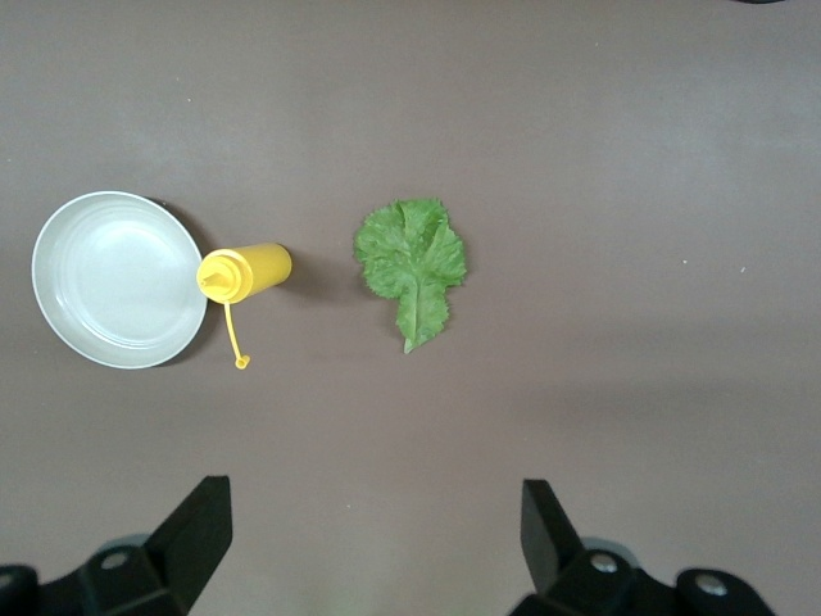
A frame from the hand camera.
<question>Could a small leftward step, from the camera's view, help line the gripper up with the yellow squeeze bottle at pixel (x=232, y=275)?
a. yes
b. no</question>
<answer>a</answer>
<question>Horizontally speaking, is the leaf between the yellow squeeze bottle at pixel (x=232, y=275) and the left edge of the image?
a. no
b. yes</question>
<answer>a</answer>
